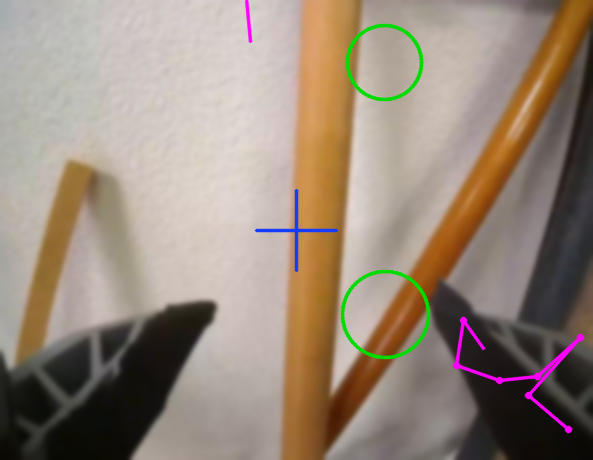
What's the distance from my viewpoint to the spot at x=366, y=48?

around 24.6 cm

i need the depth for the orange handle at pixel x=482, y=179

around 20.4 cm

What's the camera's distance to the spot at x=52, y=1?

around 21.4 cm

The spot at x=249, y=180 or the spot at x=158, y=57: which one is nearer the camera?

the spot at x=158, y=57

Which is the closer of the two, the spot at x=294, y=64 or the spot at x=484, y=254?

the spot at x=294, y=64

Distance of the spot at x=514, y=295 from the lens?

around 38.9 cm

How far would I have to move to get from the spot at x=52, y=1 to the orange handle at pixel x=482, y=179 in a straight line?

around 30.7 cm

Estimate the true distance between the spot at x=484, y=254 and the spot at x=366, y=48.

around 23.9 cm

